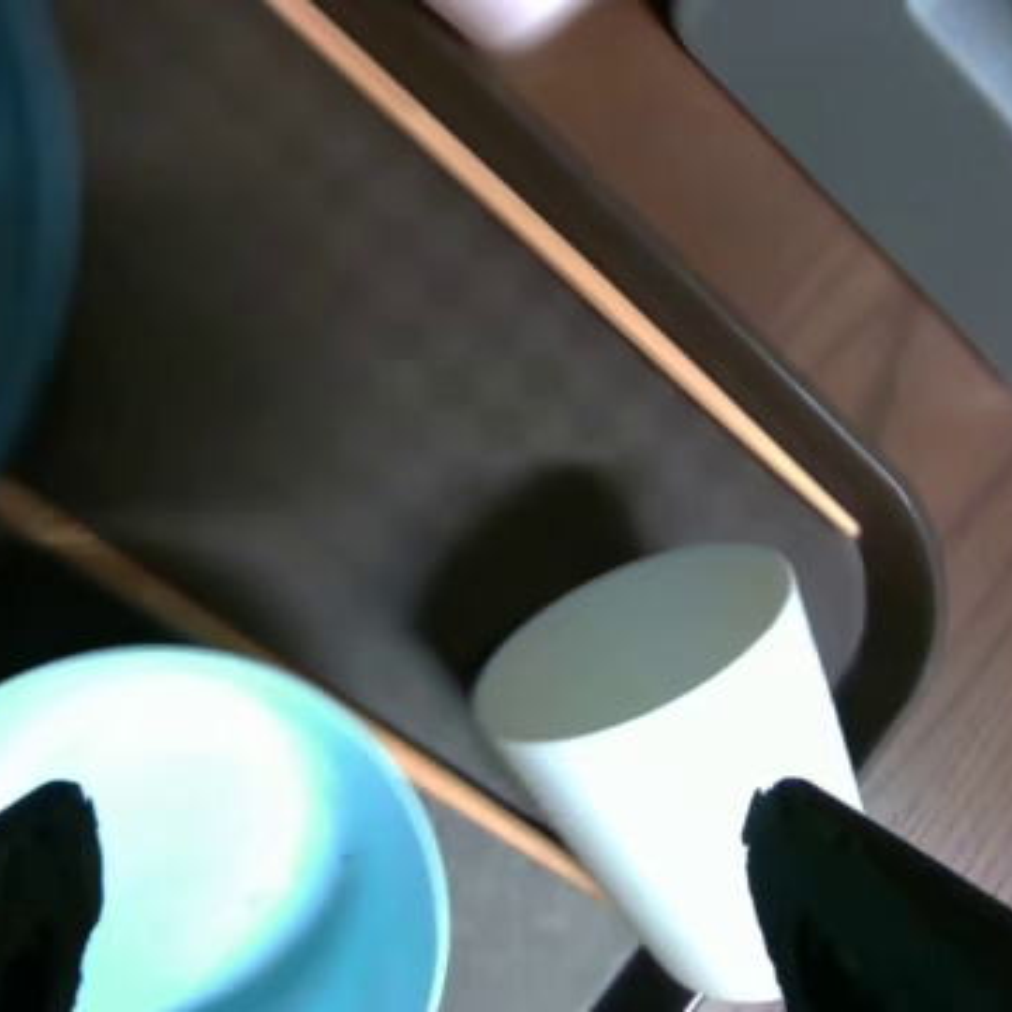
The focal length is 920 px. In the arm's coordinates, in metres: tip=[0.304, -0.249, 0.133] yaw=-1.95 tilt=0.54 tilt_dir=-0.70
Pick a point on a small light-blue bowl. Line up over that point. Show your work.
Small light-blue bowl: pixel (274, 870)
Going straight down, the gripper lands at: (331, 697)
Gap right in the image ≈ -0.010 m
Gap up in the image ≈ -0.049 m
Image right, in the arm's axes = (cos(yaw), sin(yaw)) = (cos(-1.95), sin(-1.95)) = (-0.370, -0.929)
Image up, in the arm's axes = (-sin(yaw), cos(yaw)) = (0.929, -0.370)
Move = gap right × image right + gap up × image up = -0.010 × (-0.370, -0.929) + (-0.049) × (0.929, -0.370) = (-0.042, 0.027) m
New position = tip + move = (0.304, -0.249) + (-0.042, 0.027) = (0.262, -0.222) m
Length of the move = √((-0.042)² + 0.027²) = 0.050 m
Lined up already (within 0.02 m)? 0.050 ≥ 0.02, so no
